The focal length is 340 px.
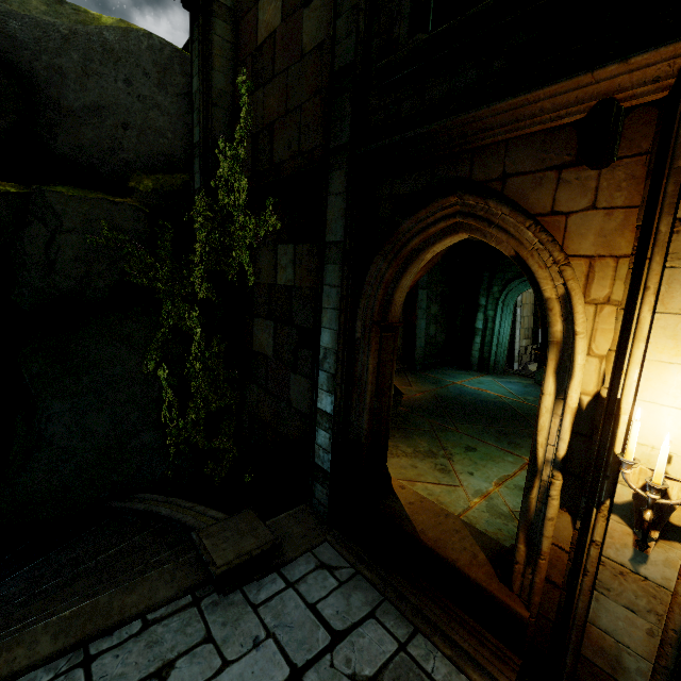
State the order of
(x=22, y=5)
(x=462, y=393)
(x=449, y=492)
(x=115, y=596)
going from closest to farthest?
1. (x=115, y=596)
2. (x=449, y=492)
3. (x=22, y=5)
4. (x=462, y=393)

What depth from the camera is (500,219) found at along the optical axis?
3.32 m

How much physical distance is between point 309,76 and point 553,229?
15.6 ft

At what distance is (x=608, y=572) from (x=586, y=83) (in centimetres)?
386

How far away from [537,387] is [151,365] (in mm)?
13355

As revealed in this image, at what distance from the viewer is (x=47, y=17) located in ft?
25.6

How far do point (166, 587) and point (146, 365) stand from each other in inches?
194

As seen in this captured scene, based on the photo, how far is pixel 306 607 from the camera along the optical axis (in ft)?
13.5

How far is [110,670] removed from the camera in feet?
11.0

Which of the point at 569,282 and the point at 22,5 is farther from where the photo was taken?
the point at 22,5

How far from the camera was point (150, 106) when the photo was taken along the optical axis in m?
8.83

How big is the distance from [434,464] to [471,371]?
9092 mm

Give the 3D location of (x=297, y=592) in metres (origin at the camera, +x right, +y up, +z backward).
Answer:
(-0.55, -3.19, -4.31)

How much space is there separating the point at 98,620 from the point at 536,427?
512 centimetres

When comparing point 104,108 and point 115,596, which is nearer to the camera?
point 115,596

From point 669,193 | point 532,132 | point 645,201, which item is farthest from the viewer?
point 532,132

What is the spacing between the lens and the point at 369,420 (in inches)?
200

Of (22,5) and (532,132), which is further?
(22,5)

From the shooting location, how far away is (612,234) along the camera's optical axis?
270 centimetres

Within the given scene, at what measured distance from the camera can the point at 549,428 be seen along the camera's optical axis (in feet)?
10.4

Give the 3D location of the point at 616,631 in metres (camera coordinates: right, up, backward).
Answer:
(2.20, -2.32, -2.71)

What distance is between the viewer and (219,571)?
13.4ft

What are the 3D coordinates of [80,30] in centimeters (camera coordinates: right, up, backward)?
(-615, 734, -805)
